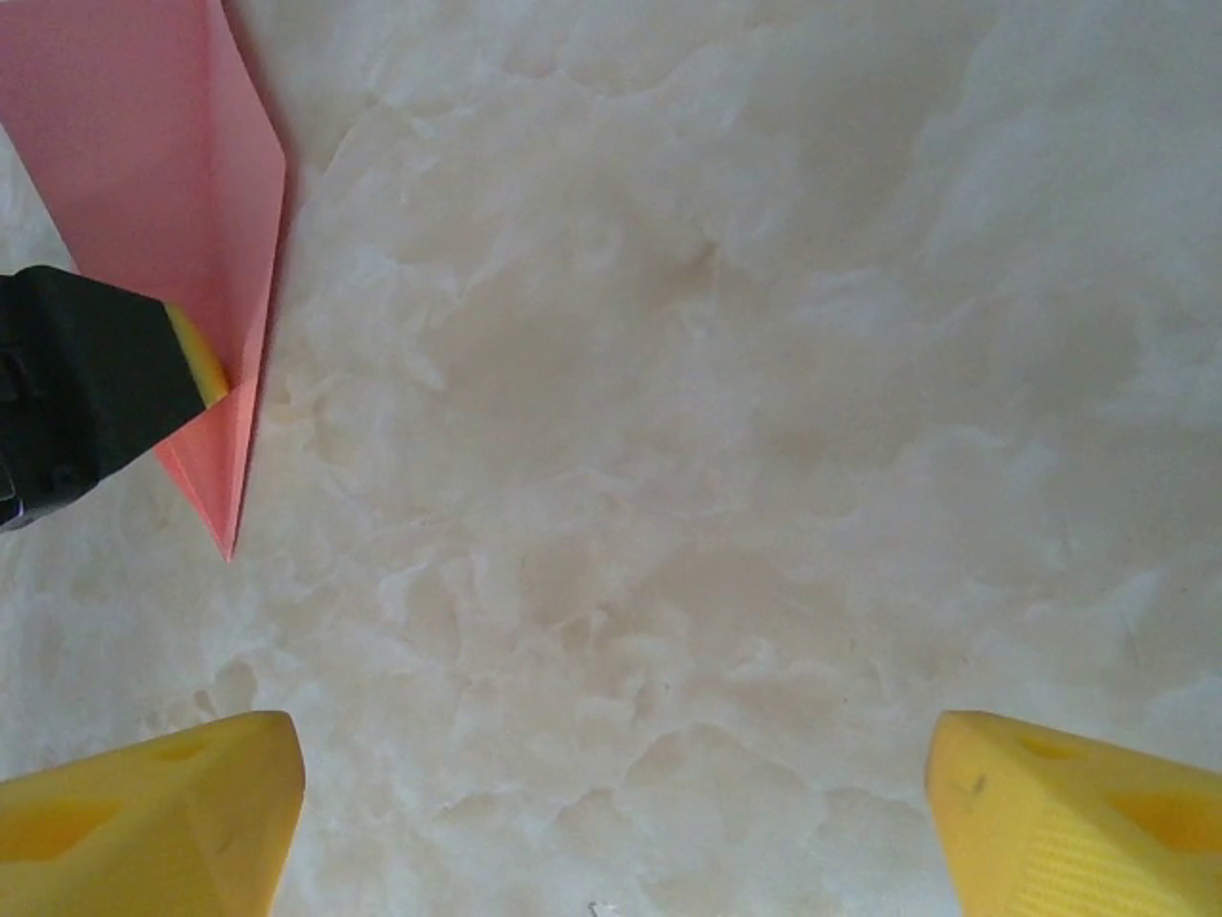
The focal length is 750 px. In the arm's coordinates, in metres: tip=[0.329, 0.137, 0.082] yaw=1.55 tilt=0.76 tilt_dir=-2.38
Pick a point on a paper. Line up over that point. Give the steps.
Paper: at (134, 115)
Spot straight below the gripper: (809, 655)
Offset right in the picture ~ -0.224 m
Offset up in the picture ~ 0.167 m
Picture right, in the arm's axes = (cos(yaw), sin(yaw)) = (cos(1.55), sin(1.55)) = (0.021, 1.000)
Picture up, in the arm's axes = (-sin(yaw), cos(yaw)) = (-1.000, 0.021)
Move = offset right * picture right + offset up * picture up = -0.224 * (0.021, 1.000) + 0.167 * (-1.000, 0.021) = (-0.172, -0.220) m
Goal = tip + move = (0.329, 0.137) + (-0.172, -0.220) = (0.157, -0.083) m
Distance to move = sqrt((-0.172)**2 + (-0.220)**2) = 0.279 m
Lined up before moving (within 0.02 m)? 0.279 >= 0.02, so no
